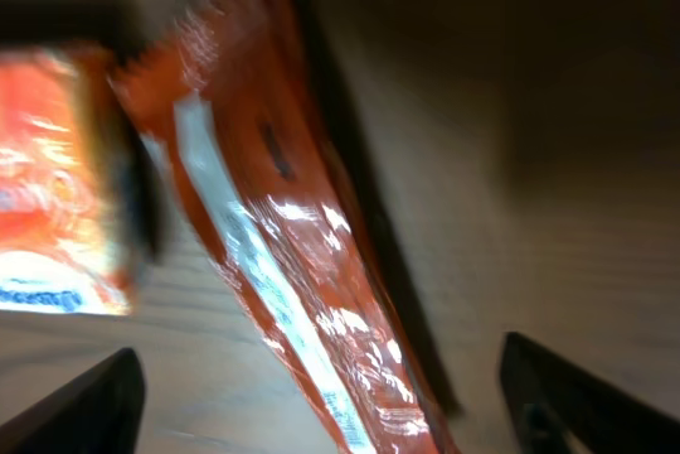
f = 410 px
Question: If the picture were rotated 270 degrees clockwise, would the orange packet seen at (19, 157) appear above or below the long orange-red snack wrapper seen at (215, 98)?
(A) below
(B) above
Answer: (A) below

Question: Turn this picture upside down. Is the long orange-red snack wrapper seen at (215, 98) then on the left or right of the orange packet seen at (19, 157)?
(A) left
(B) right
Answer: (A) left

